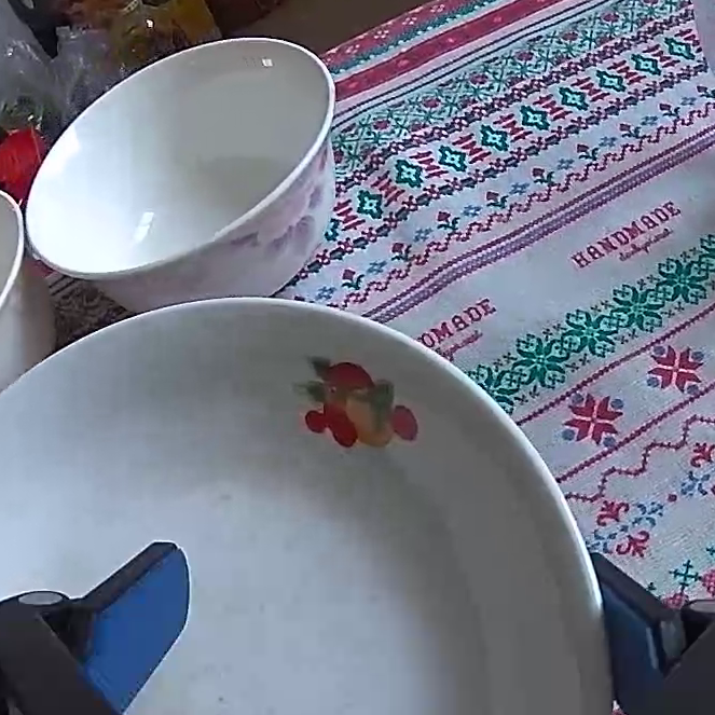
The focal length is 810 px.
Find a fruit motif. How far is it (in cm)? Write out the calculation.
Pixel: (353, 409)
Opposite edges: (344, 447), (371, 376)
Apparent span = √((371 − 344)² + (447 − 376)²) = 76 px
True span ≈ 1.6 cm
Distance = focal length × true span ÷ apparent span = 810 × 1.6 ÷ 76 = 17.1 cm
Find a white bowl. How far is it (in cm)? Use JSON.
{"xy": [191, 184], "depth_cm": 29.6}
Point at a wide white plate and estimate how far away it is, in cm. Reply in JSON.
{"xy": [395, 614], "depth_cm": 14.5}
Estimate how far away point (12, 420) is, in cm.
17.0
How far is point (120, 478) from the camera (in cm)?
17.1
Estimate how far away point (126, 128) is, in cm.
28.2
